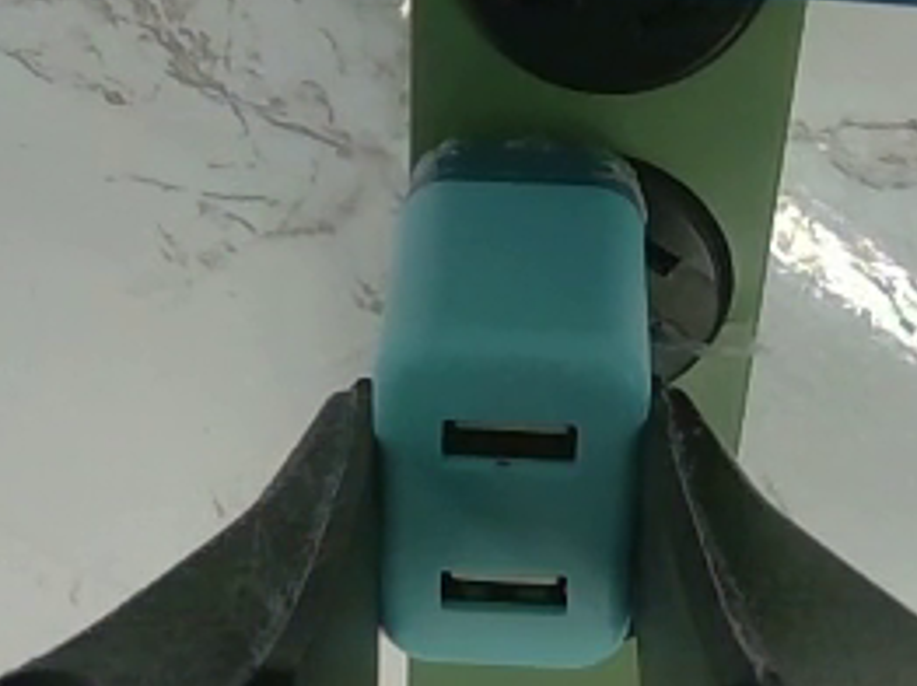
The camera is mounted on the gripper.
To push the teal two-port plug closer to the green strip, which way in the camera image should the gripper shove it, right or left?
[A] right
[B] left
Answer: [A]
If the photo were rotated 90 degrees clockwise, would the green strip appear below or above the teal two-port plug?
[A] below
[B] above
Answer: [A]
